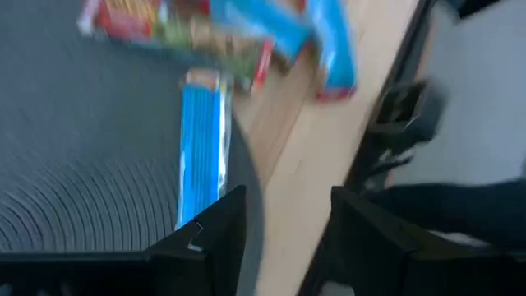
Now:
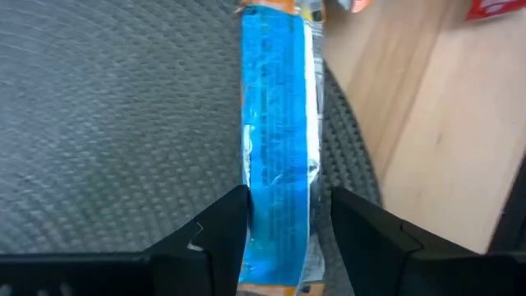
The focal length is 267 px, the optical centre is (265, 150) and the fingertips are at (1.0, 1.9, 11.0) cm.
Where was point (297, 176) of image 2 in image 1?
[211, 183]
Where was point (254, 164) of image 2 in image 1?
[186, 176]
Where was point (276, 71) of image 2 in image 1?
[201, 124]
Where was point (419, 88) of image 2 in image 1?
[289, 136]
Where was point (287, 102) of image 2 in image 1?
[207, 140]
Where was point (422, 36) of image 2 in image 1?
[292, 108]
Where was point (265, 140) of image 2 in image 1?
[194, 163]
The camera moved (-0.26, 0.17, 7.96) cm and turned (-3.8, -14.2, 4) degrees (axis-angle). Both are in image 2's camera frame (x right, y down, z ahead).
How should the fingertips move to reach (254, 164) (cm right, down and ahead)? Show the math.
In image 1: (186, 176)
Lens distortion: small
Without the rotation = (186, 176) rotated by (3.8, 14.2, -4) degrees = (256, 160)
Parallax in y = 160 - 164 = -4 px, too small to triangulate
Depth ≈ 10.1 cm
Right of the camera = (x - centre x) · depth / focal length = (254 - 265) · 10.1 / 267 = -0.4 cm
Down from the camera = (y - centre y) · depth / focal length = (164 - 150) · 10.1 / 267 = 0.5 cm
From the fingertips = (right, down, depth) - fingertips = (-0.4, 0.5, 10.1) - (1.0, 1.9, 11.0) = (-1.4, -1.4, -0.9) cm
Between the fingers? maybe
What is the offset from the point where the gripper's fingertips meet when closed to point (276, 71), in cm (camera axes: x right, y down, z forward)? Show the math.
In image 1: (201, 124)
Lens distortion: small
Without the rotation = (201, 124) rotated by (3.8, 14.2, -4) degrees = (266, 109)
Parallax in y = 109 - 71 = 38 px
Pixels from centre = 109 - 150 = -41 px
Depth = (focal length · move down - pixels from centre · move ahead) / parallax = (267 · 0.17 - (-41) · 7.96) / 38 = (45.39 - (-326.36)) / 38 = 371.75 / 38 = 9.8 cm
Right of the camera = (x - centre x) · depth / focal length = (276 - 265) · 9.8 / 267 = 0.4 cm
Down from the camera = (y - centre y) · depth / focal length = (71 - 150) · 9.8 / 267 = -2.9 cm
From the fingertips = (right, down, depth) - fingertips = (0.4, -2.9, 9.8) - (1.0, 1.9, 11.0) = (-0.6, -4.8, -1.2) cm
Between the fingers? no
